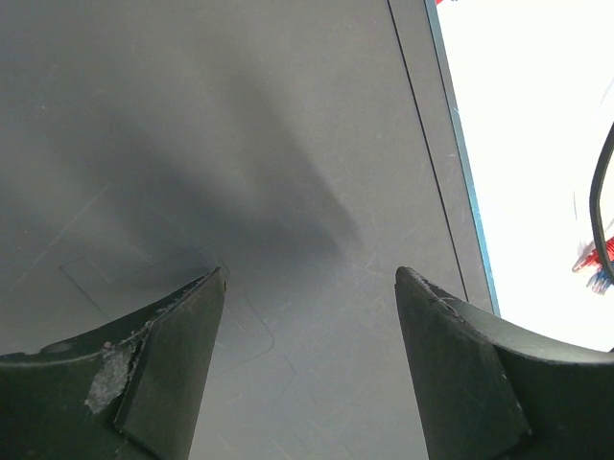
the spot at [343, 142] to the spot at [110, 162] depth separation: 3.0 cm
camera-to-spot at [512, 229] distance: 21.5 cm
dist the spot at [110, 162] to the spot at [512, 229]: 20.6 cm
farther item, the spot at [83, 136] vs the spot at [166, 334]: the spot at [83, 136]
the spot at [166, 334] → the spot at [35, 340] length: 7.9 cm
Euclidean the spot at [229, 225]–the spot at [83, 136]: 5.9 cm
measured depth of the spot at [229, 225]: 15.1 cm
